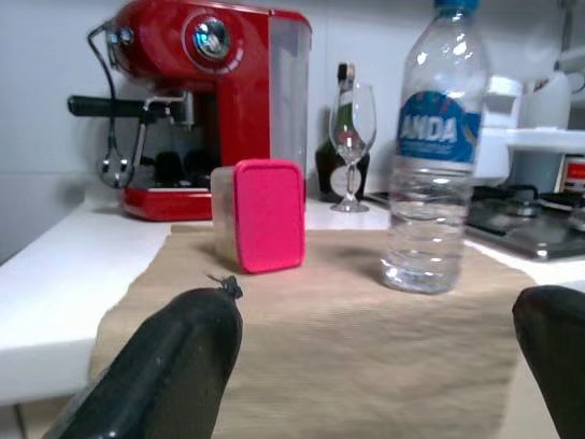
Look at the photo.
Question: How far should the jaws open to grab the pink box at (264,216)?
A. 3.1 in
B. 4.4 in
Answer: A

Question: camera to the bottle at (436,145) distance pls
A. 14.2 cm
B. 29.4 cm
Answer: B

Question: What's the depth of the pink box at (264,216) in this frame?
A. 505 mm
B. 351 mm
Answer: B

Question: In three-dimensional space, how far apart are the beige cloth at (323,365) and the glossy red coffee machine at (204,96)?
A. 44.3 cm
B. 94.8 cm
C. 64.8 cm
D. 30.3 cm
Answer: A

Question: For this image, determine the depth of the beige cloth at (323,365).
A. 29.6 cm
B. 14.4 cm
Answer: A

